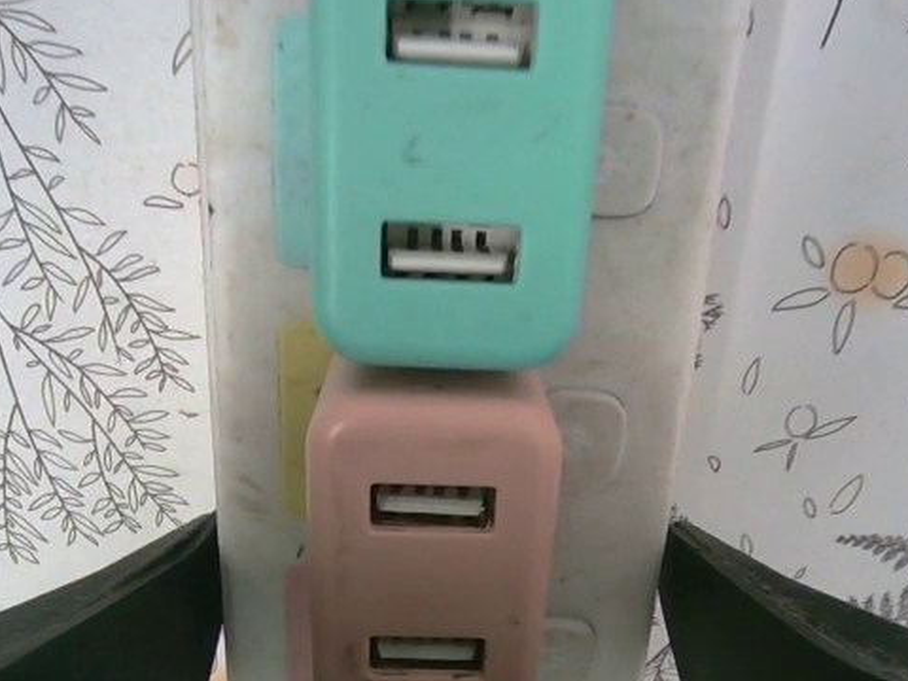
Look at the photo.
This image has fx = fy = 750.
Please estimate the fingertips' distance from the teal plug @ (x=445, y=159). around 9.5 cm
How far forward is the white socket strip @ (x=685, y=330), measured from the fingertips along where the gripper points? around 0.6 cm
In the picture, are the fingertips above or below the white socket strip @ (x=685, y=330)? below
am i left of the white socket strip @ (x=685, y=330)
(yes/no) yes
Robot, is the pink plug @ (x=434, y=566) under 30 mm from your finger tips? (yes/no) no
